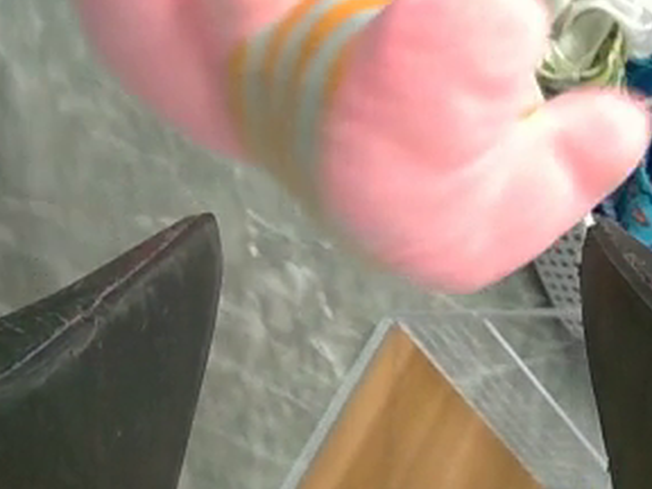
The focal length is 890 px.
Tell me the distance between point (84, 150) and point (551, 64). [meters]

0.318

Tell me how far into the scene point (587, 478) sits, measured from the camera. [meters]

0.710

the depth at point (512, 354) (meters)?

0.648

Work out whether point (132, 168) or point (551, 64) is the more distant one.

point (551, 64)

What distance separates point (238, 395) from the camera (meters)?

0.519

